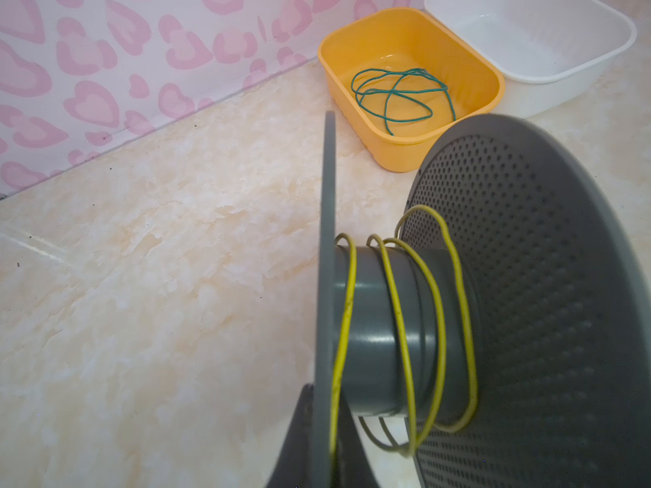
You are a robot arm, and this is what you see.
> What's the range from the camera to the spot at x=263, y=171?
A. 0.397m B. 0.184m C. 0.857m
A
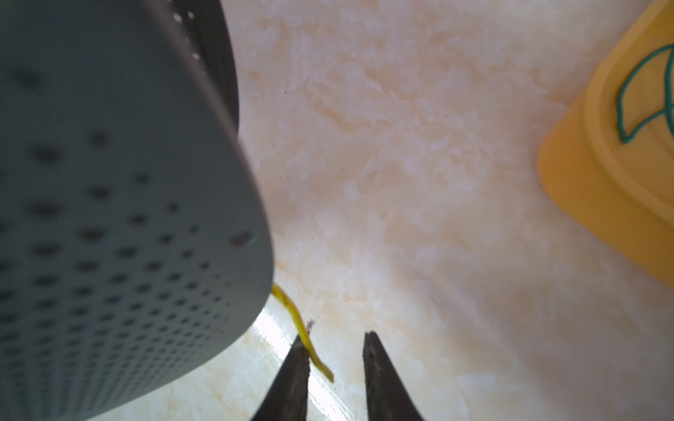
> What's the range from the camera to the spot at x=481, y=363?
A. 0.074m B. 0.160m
B
